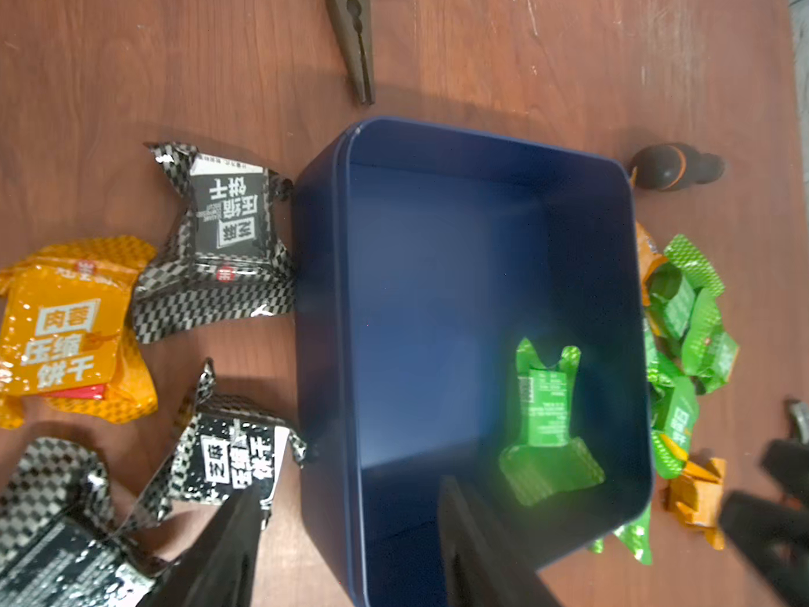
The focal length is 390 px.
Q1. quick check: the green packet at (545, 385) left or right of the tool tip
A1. Right.

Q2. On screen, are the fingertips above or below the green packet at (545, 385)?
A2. Below.

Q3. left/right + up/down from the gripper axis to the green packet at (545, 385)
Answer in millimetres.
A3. Right 116 mm; down 75 mm.

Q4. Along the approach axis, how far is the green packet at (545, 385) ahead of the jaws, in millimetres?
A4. 120 mm.

